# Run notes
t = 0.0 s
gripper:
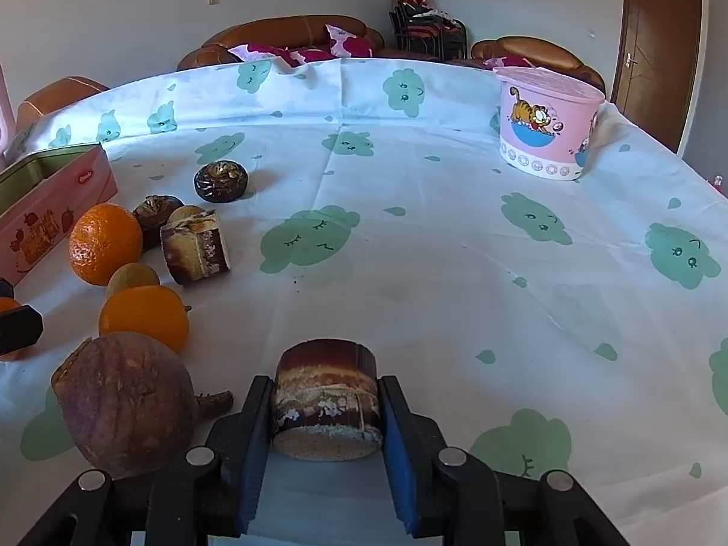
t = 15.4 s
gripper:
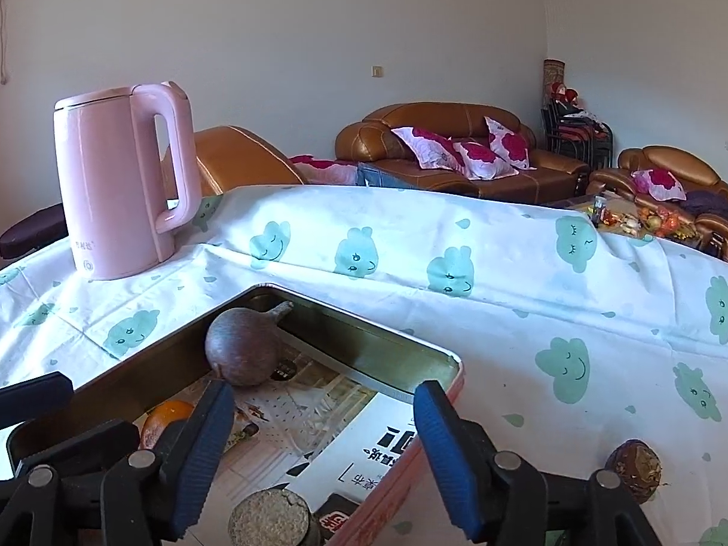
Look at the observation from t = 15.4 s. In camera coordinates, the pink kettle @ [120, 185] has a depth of 34.4 centimeters.
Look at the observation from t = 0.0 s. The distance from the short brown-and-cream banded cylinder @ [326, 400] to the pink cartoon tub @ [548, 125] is 27.6 centimeters.
